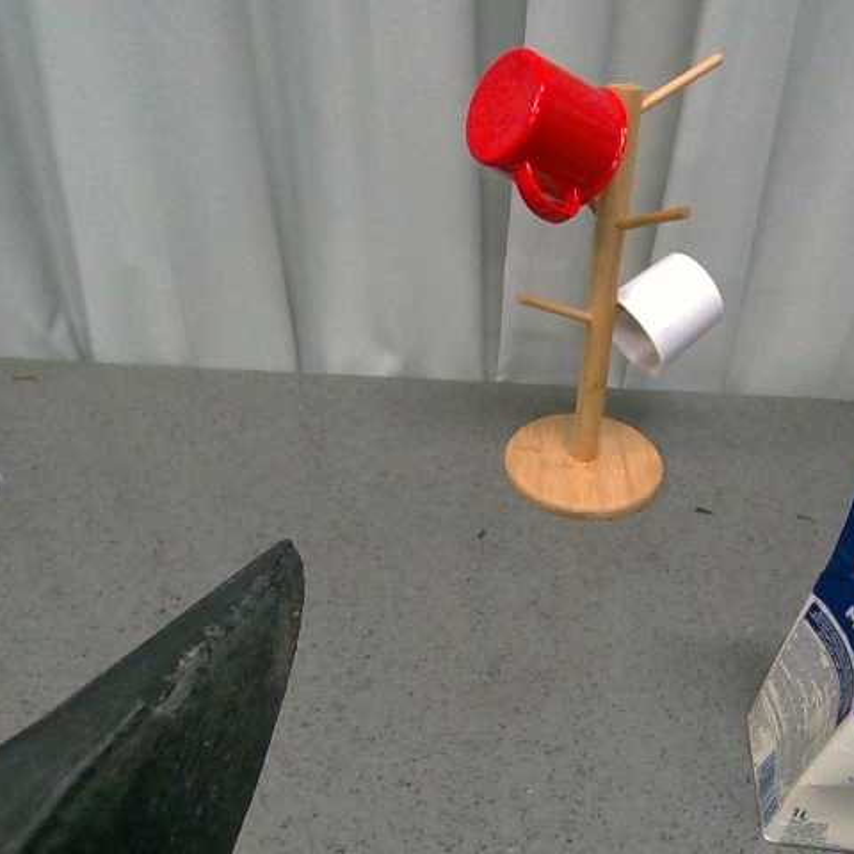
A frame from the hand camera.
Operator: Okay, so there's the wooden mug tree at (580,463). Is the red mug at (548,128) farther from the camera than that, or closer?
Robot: Closer.
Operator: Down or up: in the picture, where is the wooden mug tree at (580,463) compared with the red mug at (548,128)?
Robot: Down.
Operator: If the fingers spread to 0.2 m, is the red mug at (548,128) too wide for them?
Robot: No.
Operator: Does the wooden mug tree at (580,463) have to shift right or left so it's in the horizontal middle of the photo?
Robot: Left.
